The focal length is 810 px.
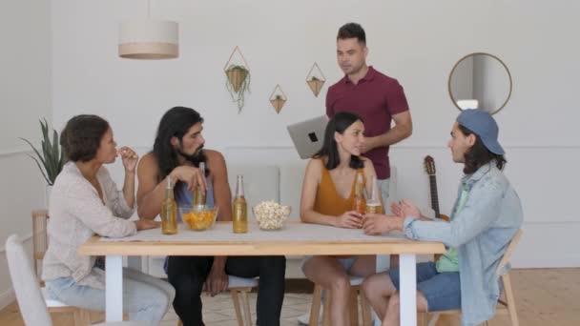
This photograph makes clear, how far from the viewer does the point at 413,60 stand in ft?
19.0

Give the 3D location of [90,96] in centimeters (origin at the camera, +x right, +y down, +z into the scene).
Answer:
(-143, -48, 580)

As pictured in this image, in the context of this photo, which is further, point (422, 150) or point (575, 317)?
point (422, 150)

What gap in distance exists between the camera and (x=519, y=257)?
19.5ft

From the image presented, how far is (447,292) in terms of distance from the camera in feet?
9.75

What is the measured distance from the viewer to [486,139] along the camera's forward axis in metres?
2.96

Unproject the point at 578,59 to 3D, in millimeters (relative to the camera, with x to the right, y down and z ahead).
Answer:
(2094, -751, 5859)

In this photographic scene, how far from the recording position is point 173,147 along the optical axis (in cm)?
350

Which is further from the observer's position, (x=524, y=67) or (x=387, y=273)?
(x=524, y=67)

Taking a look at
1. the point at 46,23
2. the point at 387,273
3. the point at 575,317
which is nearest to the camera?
the point at 387,273

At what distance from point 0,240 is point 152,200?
5.90 ft

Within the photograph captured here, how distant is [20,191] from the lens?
510 cm

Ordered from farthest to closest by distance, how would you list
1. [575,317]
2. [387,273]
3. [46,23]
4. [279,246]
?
[46,23] > [575,317] > [387,273] > [279,246]

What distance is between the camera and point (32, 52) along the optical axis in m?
5.39

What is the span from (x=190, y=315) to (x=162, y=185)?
0.55 meters

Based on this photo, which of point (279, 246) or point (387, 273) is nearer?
point (279, 246)

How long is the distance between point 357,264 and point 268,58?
2666 mm

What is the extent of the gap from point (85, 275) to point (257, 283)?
0.78 metres

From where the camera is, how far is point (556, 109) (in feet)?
19.3

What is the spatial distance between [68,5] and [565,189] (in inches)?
151

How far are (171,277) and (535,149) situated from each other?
3458 mm

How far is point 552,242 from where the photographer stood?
594cm

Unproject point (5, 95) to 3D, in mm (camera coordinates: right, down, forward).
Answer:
(-1693, -400, 4801)
